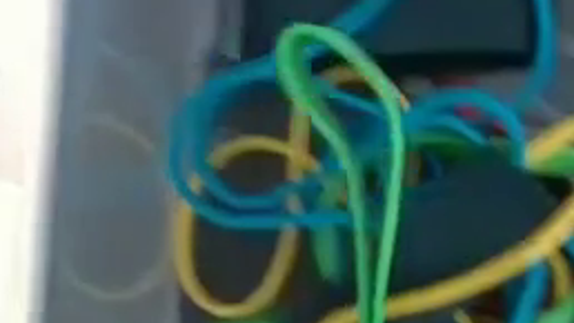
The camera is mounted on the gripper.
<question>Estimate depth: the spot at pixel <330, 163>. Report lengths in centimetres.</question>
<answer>About 14.3 centimeters</answer>
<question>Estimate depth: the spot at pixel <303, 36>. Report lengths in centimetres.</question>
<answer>About 13.5 centimeters</answer>
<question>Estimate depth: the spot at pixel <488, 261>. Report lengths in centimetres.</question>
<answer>About 12.5 centimeters</answer>
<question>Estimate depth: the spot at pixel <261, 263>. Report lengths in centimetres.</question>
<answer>About 15.7 centimeters</answer>
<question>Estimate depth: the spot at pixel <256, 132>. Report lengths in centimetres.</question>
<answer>About 15.4 centimeters</answer>
